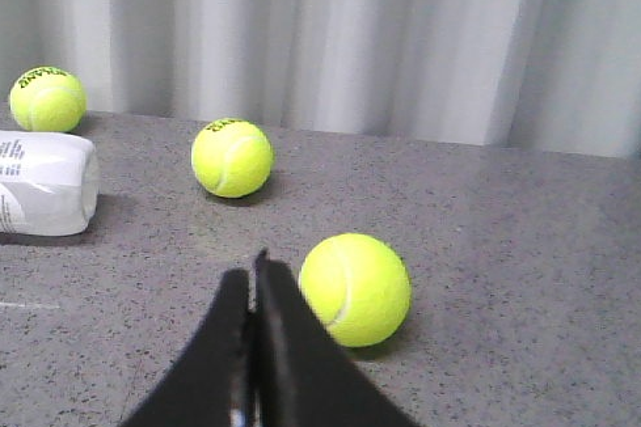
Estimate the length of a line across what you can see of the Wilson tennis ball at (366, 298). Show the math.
True span ≈ 6.6 cm
Endpoints: (324, 239), (391, 333)
Apparent span = √((391 - 324)² + (333 - 239)²) = 115 px
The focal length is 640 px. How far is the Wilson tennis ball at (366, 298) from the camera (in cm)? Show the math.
Depth = focal length × true span / apparent span = 640 × 6.6 / 115 = 36.7 cm
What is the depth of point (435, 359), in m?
0.394
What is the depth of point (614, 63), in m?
0.653
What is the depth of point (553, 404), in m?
0.368
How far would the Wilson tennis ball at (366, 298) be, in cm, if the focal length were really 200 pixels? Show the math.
Depth = focal length × true span / apparent span = 200 × 6.6 / 115 = 11.5 cm
